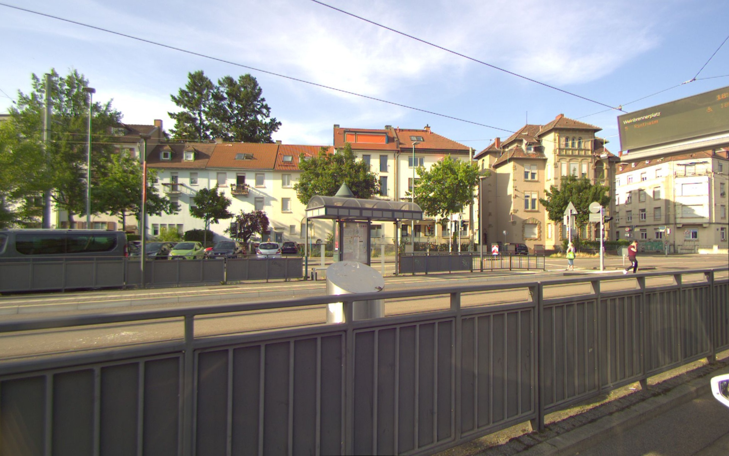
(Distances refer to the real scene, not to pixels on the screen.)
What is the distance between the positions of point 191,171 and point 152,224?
7735 mm

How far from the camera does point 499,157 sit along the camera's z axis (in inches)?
2071

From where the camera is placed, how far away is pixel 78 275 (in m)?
10.7

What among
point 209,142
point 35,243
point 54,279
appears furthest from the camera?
point 209,142

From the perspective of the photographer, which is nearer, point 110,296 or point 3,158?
point 110,296

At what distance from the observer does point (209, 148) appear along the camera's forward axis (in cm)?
4862

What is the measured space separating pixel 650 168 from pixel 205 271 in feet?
247

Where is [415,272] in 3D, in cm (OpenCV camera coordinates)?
(211, 173, 1617)

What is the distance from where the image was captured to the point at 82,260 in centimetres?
1073

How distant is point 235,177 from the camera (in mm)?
50384

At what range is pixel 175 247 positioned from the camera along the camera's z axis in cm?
2466

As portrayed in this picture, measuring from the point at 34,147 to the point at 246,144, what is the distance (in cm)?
3046

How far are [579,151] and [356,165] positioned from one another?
31.4m

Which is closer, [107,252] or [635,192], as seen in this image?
[107,252]

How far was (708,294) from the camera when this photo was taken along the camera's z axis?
13.0 ft

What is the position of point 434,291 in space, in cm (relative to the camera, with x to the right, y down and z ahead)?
(201, 175, 1126)

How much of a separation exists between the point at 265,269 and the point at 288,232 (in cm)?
3405

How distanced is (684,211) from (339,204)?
68717 mm

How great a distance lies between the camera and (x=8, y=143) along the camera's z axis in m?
21.9

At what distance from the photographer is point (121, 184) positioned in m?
22.8

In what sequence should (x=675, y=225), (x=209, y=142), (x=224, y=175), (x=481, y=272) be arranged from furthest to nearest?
(x=675, y=225) → (x=209, y=142) → (x=224, y=175) → (x=481, y=272)

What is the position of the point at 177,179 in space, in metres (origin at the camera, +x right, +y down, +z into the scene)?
(-23.08, -5.96, 45.40)

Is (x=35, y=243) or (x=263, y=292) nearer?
(x=263, y=292)
